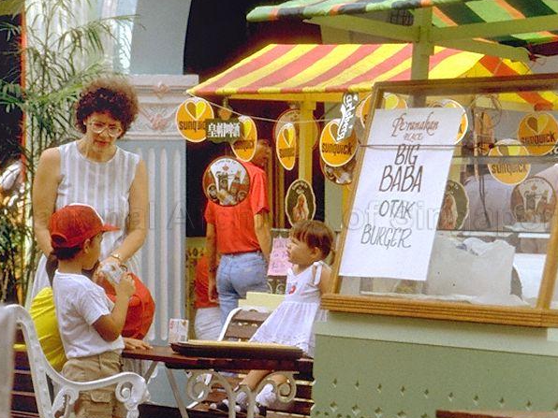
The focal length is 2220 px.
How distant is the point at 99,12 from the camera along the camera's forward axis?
15.7m

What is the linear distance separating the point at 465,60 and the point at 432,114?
612cm

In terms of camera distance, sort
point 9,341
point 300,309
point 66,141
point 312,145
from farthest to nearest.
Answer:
1. point 312,145
2. point 66,141
3. point 300,309
4. point 9,341

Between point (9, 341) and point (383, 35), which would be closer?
point (9, 341)

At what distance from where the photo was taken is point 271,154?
1916 centimetres

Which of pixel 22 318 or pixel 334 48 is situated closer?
pixel 22 318

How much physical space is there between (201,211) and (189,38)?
5.28 feet

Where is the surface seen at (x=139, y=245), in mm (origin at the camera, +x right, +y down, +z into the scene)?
(-637, 167, 10193)

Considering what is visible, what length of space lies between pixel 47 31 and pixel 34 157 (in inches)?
33.5

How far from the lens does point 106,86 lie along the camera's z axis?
1026 centimetres

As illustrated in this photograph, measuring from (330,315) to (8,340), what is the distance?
434 cm

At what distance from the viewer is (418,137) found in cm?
807

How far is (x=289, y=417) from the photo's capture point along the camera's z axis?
10108 millimetres

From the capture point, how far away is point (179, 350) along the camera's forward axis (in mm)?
8915

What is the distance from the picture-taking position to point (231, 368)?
8.90 metres

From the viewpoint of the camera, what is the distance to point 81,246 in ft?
28.9

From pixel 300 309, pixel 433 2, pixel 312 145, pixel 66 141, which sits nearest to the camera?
pixel 433 2

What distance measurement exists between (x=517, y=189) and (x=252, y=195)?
784cm

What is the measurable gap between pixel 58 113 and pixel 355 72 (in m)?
2.14

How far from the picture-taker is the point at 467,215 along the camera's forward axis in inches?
310

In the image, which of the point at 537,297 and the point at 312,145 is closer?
the point at 537,297

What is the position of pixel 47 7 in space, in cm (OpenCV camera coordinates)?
(-160, -140, 1538)

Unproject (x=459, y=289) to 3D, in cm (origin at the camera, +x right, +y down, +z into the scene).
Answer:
(63, 28, 781)
